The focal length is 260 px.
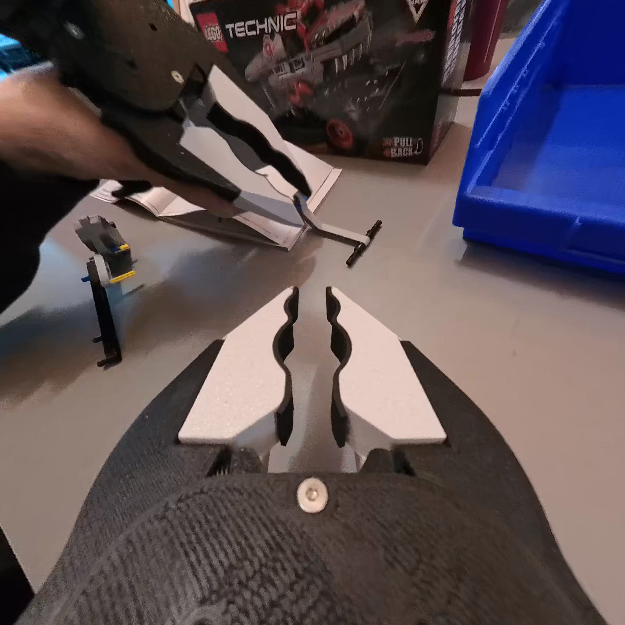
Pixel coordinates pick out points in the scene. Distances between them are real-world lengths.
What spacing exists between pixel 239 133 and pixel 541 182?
0.833 ft

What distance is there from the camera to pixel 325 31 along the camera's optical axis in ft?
0.749

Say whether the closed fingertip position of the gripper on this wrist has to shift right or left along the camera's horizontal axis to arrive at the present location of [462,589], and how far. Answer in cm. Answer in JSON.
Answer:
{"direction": "right", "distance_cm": 2.2}

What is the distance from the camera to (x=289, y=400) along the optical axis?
73mm

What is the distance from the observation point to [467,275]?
0.647 feet

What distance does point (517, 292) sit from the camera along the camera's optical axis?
182mm

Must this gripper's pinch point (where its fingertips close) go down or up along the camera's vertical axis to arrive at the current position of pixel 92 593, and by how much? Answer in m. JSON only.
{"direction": "down", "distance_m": 0.056}

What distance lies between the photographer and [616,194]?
0.672 ft

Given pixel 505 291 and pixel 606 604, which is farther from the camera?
pixel 505 291

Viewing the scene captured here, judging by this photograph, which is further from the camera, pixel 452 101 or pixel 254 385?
pixel 452 101

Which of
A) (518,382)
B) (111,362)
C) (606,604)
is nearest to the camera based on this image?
(606,604)

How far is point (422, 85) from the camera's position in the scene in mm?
224

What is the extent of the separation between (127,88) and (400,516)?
19.7 cm

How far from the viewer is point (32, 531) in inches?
6.50

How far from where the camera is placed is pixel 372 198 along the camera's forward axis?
0.265 m

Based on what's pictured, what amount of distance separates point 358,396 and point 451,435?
0.024m

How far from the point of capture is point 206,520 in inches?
1.82

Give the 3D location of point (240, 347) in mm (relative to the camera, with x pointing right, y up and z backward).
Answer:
(-25, -12, -90)

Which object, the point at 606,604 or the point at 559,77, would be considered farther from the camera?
the point at 559,77

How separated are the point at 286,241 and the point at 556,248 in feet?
0.661

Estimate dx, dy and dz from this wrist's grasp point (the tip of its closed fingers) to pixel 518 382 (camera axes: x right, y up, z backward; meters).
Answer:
(0.120, -0.055, 0.000)

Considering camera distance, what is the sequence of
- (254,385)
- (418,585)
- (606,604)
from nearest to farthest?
(418,585) → (254,385) → (606,604)

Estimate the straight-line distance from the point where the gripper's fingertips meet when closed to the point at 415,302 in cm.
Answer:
8.7

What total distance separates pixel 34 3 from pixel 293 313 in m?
0.165

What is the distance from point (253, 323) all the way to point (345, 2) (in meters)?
0.276

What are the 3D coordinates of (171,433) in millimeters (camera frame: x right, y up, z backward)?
(-35, -30, -64)

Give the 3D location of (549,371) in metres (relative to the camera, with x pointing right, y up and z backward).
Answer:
(0.138, -0.034, -0.153)
